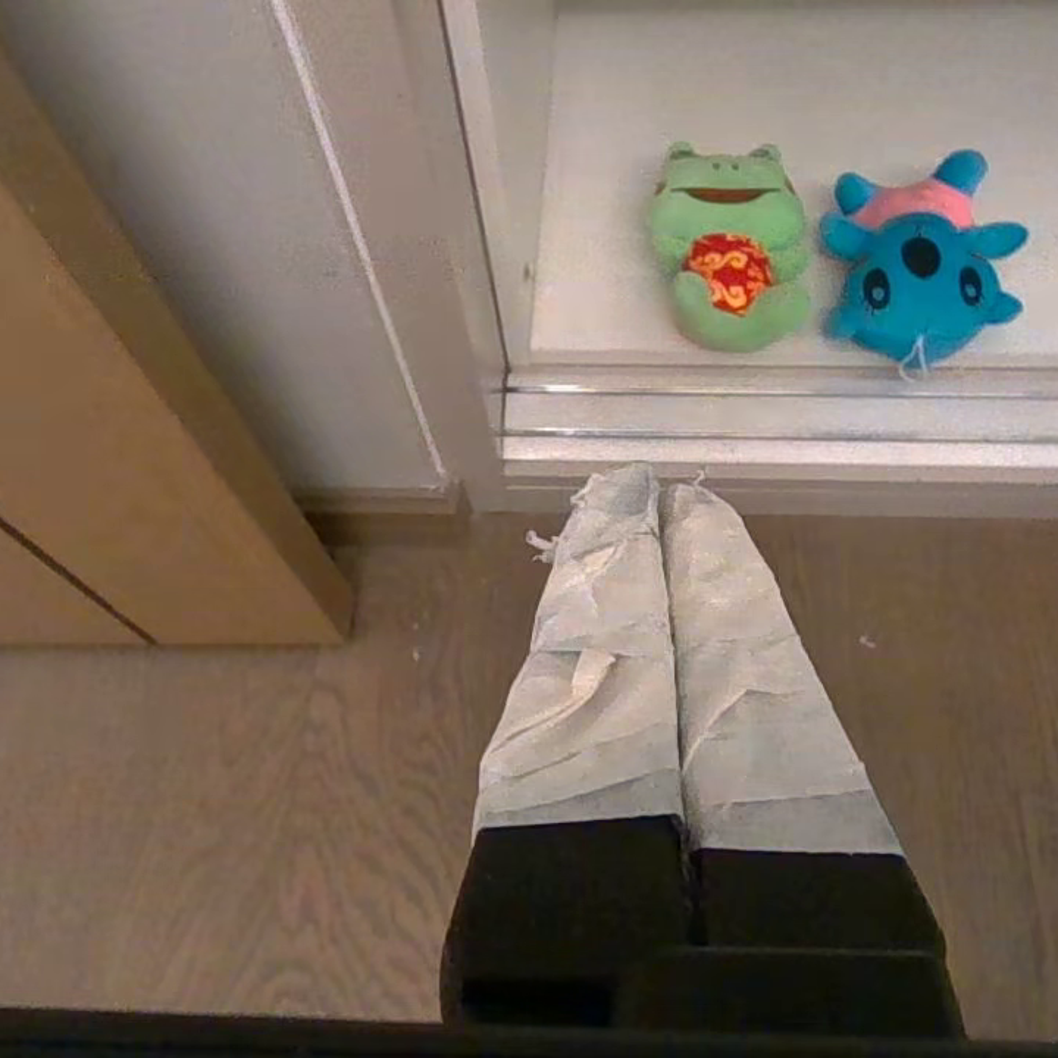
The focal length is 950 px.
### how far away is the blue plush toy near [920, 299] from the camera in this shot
70.7 centimeters.

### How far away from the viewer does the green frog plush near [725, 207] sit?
75.3 centimeters.

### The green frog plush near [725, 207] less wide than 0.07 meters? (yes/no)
No.

